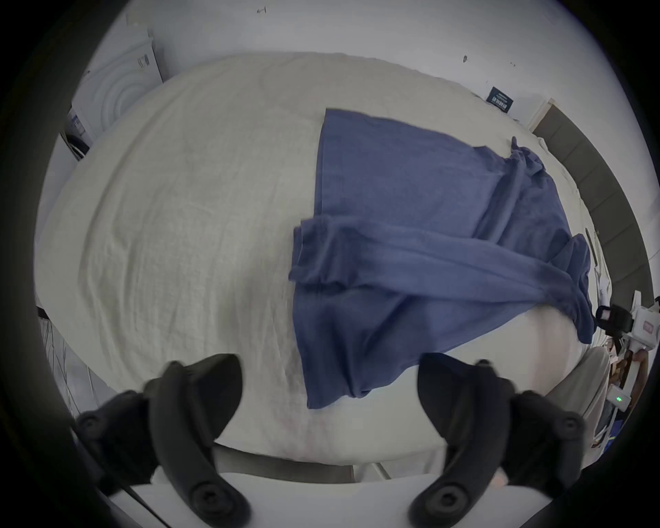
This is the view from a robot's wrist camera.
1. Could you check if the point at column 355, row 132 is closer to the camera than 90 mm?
no
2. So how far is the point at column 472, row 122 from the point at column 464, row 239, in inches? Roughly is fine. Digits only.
16
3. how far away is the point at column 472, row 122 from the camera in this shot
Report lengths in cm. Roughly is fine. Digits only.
30
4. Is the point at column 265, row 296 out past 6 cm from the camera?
yes
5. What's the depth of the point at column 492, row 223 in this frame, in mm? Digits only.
170
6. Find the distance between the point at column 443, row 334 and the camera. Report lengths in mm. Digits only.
129
